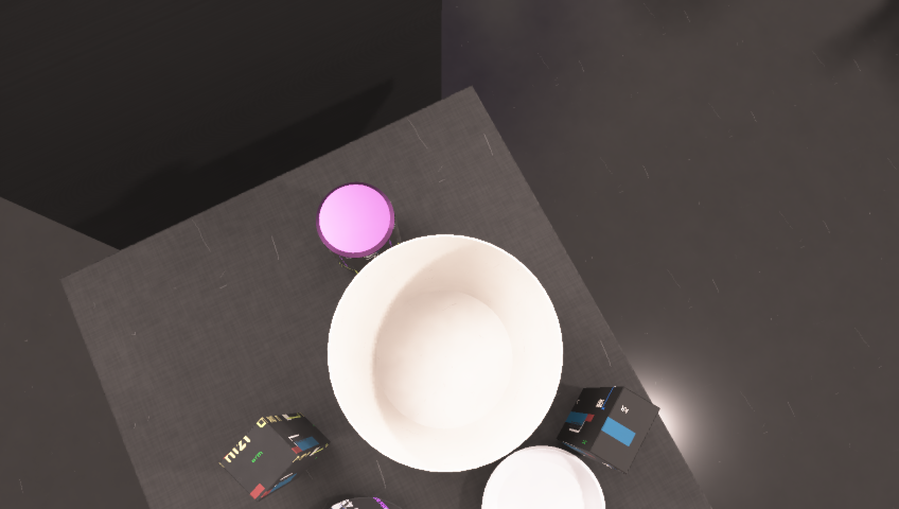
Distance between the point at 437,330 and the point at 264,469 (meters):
0.234 metres
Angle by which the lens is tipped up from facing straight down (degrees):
13 degrees
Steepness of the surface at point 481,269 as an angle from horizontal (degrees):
80 degrees
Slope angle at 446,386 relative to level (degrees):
0 degrees
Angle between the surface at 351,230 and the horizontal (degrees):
0 degrees
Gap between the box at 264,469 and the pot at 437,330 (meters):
0.047 metres
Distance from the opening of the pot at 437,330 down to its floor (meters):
0.143 metres
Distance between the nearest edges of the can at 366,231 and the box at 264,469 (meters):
0.153 metres
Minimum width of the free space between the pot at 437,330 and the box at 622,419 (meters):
0.044 metres
